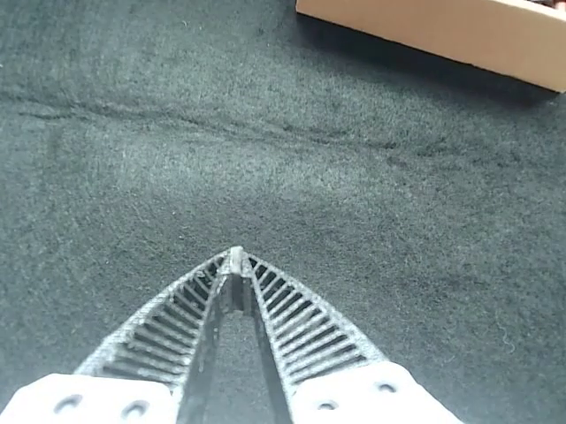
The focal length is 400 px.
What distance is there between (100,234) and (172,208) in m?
0.03

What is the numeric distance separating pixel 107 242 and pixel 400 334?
0.12 meters

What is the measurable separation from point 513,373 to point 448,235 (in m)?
0.06

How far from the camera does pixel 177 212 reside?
16.8 cm

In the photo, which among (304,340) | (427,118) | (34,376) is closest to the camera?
(304,340)

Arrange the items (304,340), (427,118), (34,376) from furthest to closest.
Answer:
(427,118) > (34,376) > (304,340)

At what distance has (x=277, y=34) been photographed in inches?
8.06

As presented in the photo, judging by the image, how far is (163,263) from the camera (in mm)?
159

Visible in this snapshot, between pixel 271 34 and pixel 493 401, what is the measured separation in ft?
0.62

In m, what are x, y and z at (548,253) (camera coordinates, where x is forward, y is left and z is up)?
(0.181, -0.123, -0.022)

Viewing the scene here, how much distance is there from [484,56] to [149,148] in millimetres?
164

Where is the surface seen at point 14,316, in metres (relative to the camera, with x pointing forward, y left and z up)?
(0.148, 0.096, -0.041)

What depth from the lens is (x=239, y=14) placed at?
20.7 cm

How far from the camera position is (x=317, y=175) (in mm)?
181

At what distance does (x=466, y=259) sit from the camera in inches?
6.90

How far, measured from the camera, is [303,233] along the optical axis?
0.17m

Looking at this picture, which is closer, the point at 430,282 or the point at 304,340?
the point at 304,340

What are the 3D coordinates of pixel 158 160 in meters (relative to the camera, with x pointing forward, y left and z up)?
(0.177, 0.051, 0.020)

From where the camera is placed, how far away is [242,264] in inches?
4.95

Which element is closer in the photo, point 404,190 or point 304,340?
point 304,340

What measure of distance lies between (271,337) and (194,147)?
0.11 m

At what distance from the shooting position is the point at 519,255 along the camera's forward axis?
0.586ft

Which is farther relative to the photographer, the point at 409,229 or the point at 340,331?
the point at 409,229
